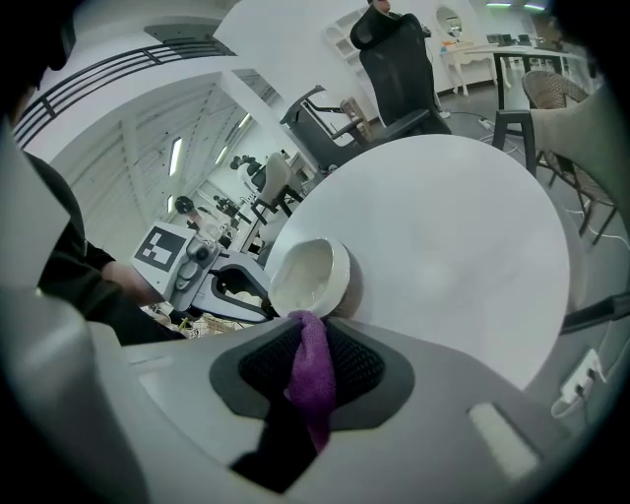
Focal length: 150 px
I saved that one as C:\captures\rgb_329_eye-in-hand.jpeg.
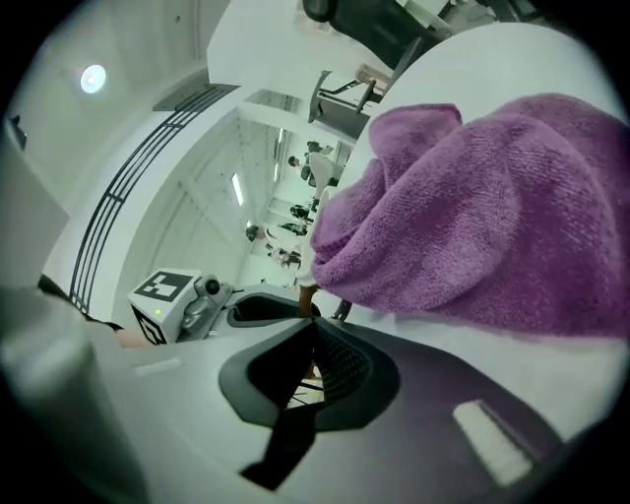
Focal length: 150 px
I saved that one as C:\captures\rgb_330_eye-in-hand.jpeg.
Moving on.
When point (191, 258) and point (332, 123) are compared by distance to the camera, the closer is point (332, 123).
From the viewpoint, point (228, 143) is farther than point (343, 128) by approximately 88.1cm.
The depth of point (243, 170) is 377.0cm.
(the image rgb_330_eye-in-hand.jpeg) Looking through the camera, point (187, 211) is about 217.6cm away.
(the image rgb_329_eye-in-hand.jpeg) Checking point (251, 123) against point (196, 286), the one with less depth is point (196, 286).
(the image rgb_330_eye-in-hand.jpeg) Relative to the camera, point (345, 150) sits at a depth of 235.8cm.
